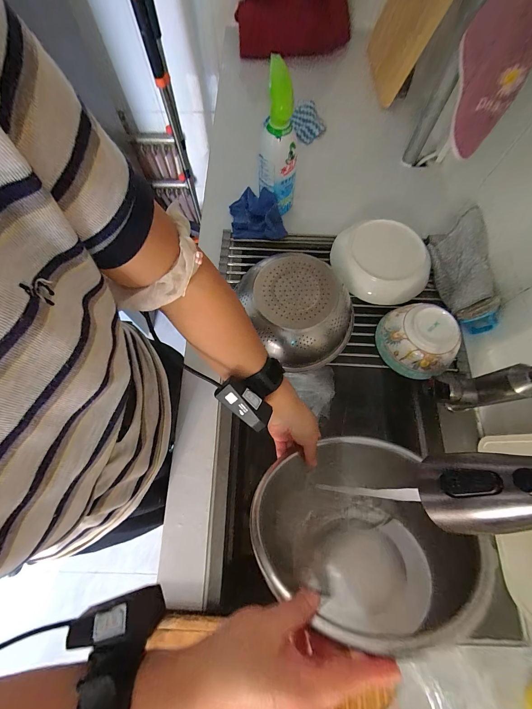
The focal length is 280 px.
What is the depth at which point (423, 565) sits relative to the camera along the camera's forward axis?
1.192ft

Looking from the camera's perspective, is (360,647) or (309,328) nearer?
(360,647)

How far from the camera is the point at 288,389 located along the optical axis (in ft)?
1.28

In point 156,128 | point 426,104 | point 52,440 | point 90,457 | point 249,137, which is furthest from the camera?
point 156,128

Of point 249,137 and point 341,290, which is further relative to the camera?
point 249,137

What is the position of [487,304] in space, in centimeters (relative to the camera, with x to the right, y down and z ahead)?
(37.4, -8.4, 47.2)

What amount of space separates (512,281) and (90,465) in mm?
644

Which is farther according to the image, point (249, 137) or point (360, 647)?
point (249, 137)

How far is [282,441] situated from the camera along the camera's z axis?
0.44 meters

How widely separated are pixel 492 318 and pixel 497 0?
464mm

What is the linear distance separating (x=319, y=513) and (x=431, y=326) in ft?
1.14

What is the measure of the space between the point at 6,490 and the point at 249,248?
1.742ft

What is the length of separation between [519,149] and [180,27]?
1.10 meters

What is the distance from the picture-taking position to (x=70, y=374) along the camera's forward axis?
0.664 ft

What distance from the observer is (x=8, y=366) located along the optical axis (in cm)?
16.3

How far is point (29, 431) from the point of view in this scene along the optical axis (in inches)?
7.40

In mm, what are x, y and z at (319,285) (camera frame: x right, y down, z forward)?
(91, -117, 471)

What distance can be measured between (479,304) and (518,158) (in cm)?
27.8

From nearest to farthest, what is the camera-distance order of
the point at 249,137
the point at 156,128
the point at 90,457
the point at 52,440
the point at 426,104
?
1. the point at 52,440
2. the point at 90,457
3. the point at 426,104
4. the point at 249,137
5. the point at 156,128

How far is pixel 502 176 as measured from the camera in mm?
534

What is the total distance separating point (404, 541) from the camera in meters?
0.39

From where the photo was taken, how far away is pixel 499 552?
0.42 m

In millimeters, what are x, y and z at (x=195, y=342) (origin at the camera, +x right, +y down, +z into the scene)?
(-87, -14, 345)
